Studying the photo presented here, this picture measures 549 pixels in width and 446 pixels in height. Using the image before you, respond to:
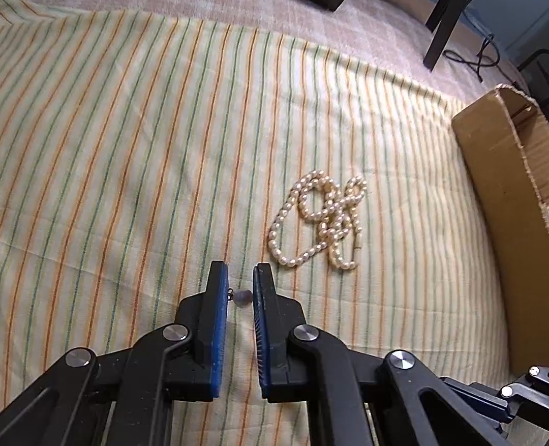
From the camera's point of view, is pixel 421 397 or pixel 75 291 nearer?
pixel 421 397

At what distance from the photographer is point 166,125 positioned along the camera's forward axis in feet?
0.49

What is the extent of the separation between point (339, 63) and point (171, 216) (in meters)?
0.17

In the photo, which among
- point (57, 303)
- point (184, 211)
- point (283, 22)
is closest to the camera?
point (57, 303)

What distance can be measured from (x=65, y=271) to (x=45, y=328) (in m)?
0.03

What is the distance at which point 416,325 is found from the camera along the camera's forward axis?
17.5 centimetres

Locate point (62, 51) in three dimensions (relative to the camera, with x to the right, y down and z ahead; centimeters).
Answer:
(-12.5, -10.1, 13.4)

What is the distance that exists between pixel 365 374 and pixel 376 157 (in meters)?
0.16

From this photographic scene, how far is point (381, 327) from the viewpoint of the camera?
0.543ft

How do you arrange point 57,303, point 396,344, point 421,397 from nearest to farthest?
point 421,397, point 57,303, point 396,344

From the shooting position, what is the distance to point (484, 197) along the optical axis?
0.752 feet

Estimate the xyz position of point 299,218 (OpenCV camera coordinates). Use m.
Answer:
(0.013, -0.002, 0.165)

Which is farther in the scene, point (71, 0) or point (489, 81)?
point (489, 81)

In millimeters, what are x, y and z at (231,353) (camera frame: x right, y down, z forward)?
(-18, 60, 133)

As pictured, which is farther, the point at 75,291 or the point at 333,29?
the point at 333,29

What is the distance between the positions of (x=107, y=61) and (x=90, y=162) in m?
0.07

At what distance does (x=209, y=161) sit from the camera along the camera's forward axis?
0.15 meters

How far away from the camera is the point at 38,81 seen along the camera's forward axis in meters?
0.12

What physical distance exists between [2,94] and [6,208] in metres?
0.07

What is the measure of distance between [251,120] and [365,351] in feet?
0.47

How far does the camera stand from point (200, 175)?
0.15 metres

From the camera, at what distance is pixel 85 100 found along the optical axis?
0.14 metres

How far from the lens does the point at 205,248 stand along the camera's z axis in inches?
5.57
